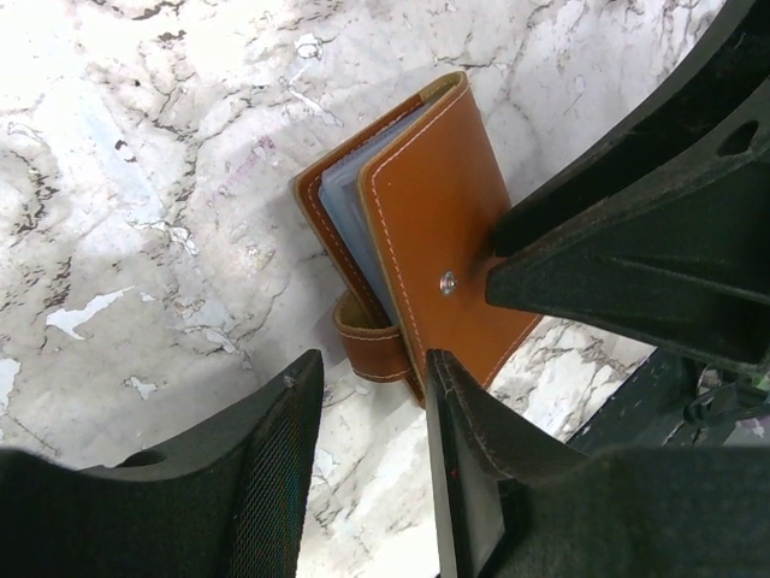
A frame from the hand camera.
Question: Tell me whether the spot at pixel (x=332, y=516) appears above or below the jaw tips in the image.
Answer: below

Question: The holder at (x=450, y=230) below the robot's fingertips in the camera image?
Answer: no

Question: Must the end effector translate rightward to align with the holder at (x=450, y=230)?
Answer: yes

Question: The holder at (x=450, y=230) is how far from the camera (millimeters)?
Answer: 166 millimeters

